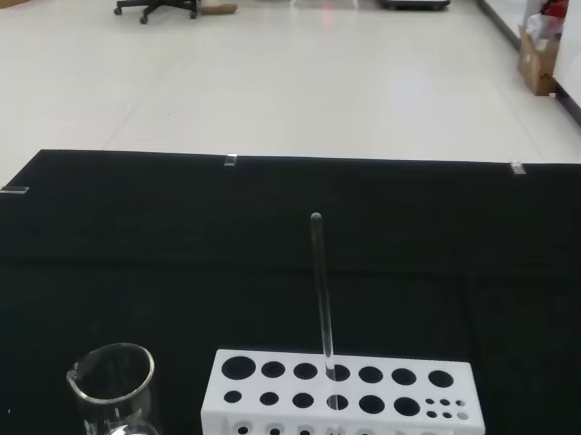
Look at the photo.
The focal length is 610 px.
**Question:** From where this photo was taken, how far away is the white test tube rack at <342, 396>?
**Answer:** 20 in.

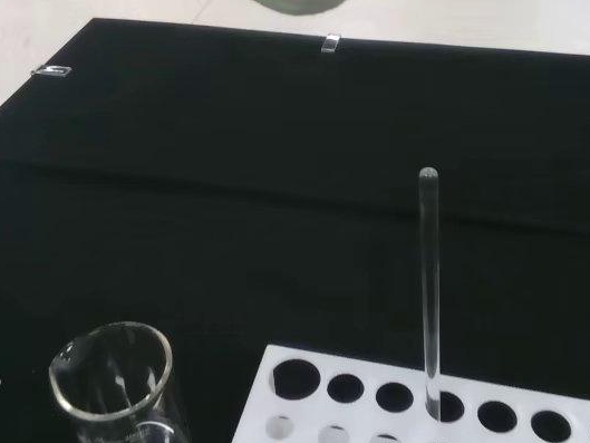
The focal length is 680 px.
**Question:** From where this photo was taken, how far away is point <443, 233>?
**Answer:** 24 in.

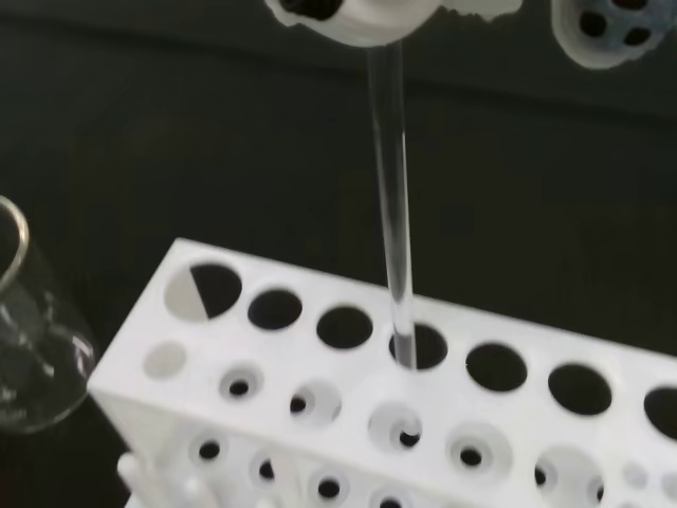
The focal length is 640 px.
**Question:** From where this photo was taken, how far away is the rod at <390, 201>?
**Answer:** 7 in.

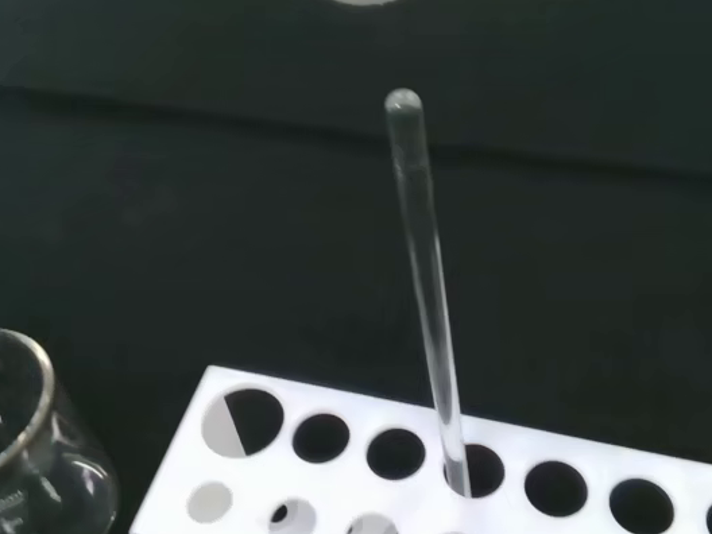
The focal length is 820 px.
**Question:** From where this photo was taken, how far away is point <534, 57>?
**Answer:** 23 in.

